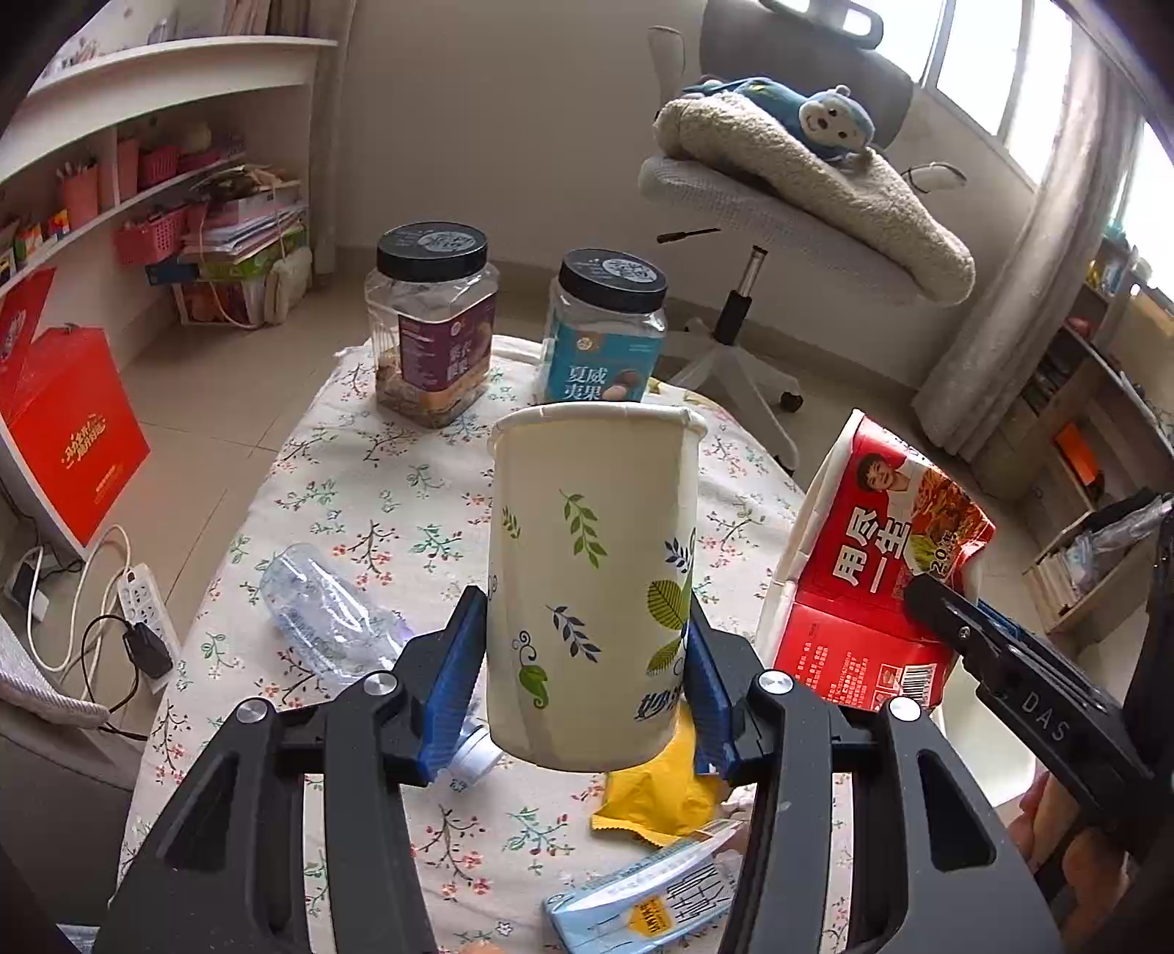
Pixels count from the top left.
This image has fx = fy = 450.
How much jaw opening does the paper cup at <593, 531> require? Roughly is fine. Write numbers in words.
Two inches.

Estimate the distance between the camera and the paper cup at <593, 531>. Roughly is fine. Write numbers in words.
Three inches.

